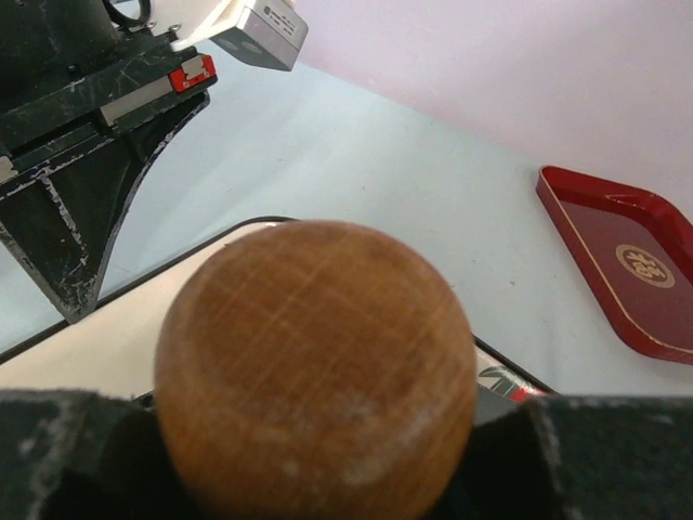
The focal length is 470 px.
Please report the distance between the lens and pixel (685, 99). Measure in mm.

481 mm from the camera.

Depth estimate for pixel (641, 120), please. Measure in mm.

504 mm from the camera.

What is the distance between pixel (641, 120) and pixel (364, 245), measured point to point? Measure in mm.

Just about 553 mm.

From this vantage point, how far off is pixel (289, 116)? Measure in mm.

469 mm or so.

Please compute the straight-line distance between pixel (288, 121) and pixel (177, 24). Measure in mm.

Just about 272 mm.

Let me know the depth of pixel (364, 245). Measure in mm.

Maybe 70 mm.

